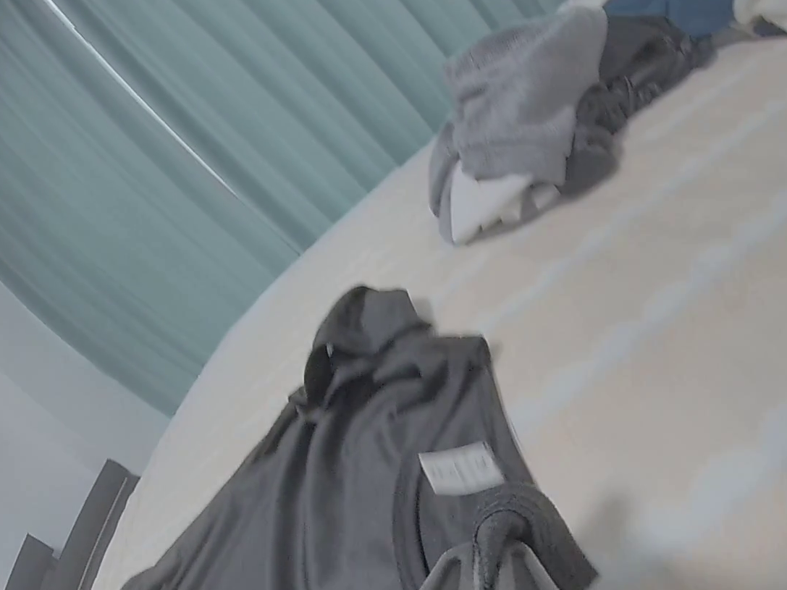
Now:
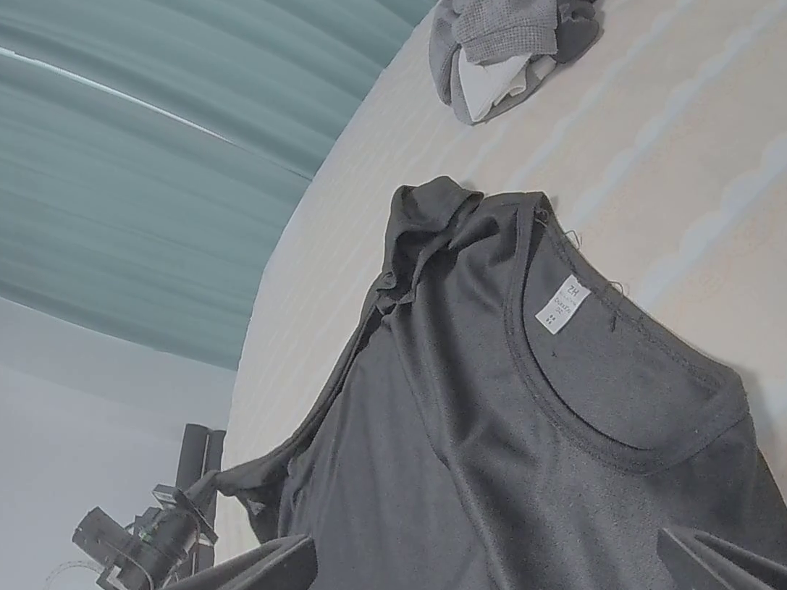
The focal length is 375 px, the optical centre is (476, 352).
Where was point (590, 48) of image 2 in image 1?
[602, 184]
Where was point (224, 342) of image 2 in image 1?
[169, 386]
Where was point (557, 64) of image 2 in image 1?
[561, 195]
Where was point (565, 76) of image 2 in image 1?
[567, 211]
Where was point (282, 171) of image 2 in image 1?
[275, 238]
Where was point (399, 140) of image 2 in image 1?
[381, 241]
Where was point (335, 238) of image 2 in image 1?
[291, 326]
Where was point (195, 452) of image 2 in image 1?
[107, 491]
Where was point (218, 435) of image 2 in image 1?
[133, 480]
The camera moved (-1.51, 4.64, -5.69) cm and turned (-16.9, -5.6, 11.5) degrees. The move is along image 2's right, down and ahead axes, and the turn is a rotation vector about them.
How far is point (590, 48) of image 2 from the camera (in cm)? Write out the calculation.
Same point in image 1: (602, 184)
Lens distortion: too large to triangulate
Depth ≈ 25.3 cm
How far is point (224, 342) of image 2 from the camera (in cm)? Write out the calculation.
Same point in image 1: (169, 386)
Lens distortion: too large to triangulate
Depth ≈ 221.4 cm
